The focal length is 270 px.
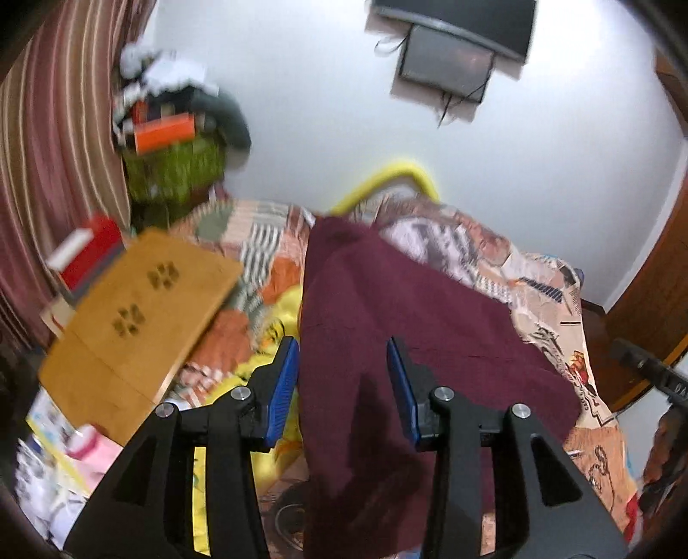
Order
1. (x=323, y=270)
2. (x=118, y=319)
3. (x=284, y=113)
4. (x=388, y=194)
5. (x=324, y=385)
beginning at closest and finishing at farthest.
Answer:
(x=324, y=385) → (x=323, y=270) → (x=118, y=319) → (x=284, y=113) → (x=388, y=194)

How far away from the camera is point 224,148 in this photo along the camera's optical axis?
1.146m

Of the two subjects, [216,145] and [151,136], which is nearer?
[151,136]

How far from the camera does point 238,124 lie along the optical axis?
1.008m

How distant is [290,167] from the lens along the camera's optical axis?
1.252m

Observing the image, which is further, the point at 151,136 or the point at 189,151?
the point at 189,151

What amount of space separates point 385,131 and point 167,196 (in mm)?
1014

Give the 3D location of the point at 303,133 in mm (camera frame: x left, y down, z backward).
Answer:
(197, -693, -1127)

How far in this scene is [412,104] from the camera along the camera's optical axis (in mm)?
973

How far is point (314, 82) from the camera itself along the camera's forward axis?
0.952 m

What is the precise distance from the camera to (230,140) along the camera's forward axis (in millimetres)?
1070

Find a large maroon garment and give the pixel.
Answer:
(409,326)

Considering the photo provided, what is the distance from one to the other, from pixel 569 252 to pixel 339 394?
1.906 m

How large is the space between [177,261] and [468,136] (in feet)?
4.125

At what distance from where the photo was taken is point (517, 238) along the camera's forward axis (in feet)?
4.314

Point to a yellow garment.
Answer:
(275, 339)

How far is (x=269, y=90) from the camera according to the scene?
98.1 centimetres

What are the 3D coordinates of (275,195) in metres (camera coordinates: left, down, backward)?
(0.377, -0.452, -1.364)

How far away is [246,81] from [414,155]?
2.967 feet

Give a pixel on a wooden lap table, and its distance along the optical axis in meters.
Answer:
[137,318], 0.375 meters
